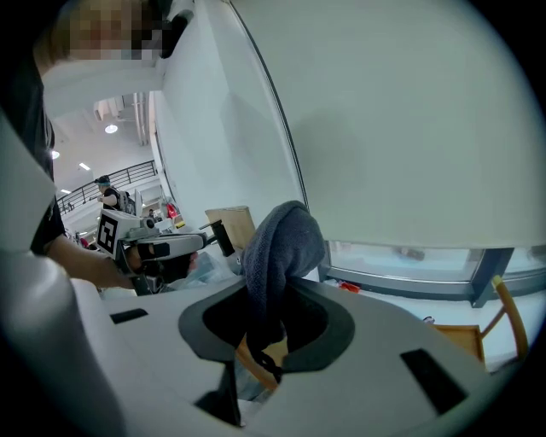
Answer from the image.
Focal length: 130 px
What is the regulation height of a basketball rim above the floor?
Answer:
A regulation basketball rim stands 10 feet, or about 3.05 metres, above the floor.
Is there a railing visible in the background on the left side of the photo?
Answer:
Yes, there is.
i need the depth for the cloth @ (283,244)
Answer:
10 cm
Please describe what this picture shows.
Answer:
A wide-angle view from a gripper shows dark fabric held between its jaws in a bright white room, with a person at the left whose face is pixelated and a wooden chair at the right.
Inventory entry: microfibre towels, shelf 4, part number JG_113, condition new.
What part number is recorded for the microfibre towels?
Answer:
JG_113
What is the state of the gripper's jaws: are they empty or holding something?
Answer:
The jaws are holding a bunched-up piece of dark grey fabric.
